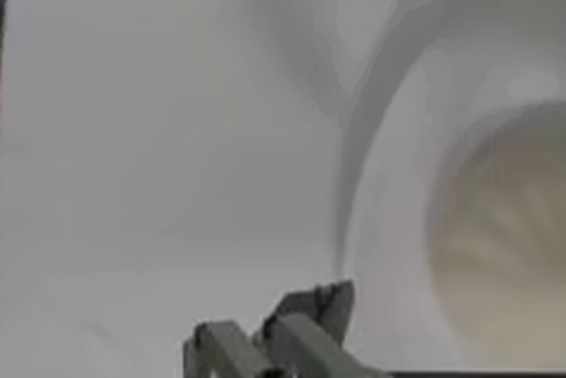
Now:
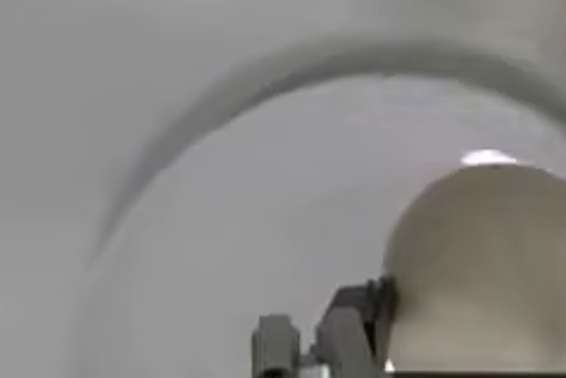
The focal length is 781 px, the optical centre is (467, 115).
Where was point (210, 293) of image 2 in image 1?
[506, 217]
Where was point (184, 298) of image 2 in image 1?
[475, 229]
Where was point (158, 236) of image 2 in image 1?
[426, 153]
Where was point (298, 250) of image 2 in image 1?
out of view
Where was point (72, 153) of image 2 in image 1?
[290, 74]
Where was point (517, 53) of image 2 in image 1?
out of view
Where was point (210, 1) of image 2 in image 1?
out of view
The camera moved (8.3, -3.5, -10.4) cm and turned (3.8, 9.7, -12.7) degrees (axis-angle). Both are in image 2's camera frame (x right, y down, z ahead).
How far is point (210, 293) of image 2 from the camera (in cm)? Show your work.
Same point in image 1: (506, 217)
Lens distortion: small
Corrected for the turn = (506, 217) rotated by (-3.8, -9.7, 12.7) degrees = (344, 262)
Parallax in x = 344 - 210 = 134 px
Pixels from centre = 344 - 467 = -123 px
Depth = (focal length * move right - pixels from centre * move ahead) / parallax = (781 * 8.3 - (-123) * (-10.4)) / 134 = (6482.3 - 1279.2) / 134 = 5203.1 / 134 = 38.8 cm
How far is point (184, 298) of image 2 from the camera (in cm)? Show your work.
Same point in image 1: (475, 229)
Lens distortion: small
Corrected for the turn = (475, 229) rotated by (-3.8, -9.7, 12.7) degrees = (310, 268)
Parallax in x = 310 - 184 = 126 px
Pixels from centre = 310 - 467 = -157 px
Depth = (focal length * move right - pixels from centre * move ahead) / parallax = (781 * 8.3 - (-157) * (-10.4)) / 126 = (6482.3 - 1632.8) / 126 = 4849.5 / 126 = 38.5 cm
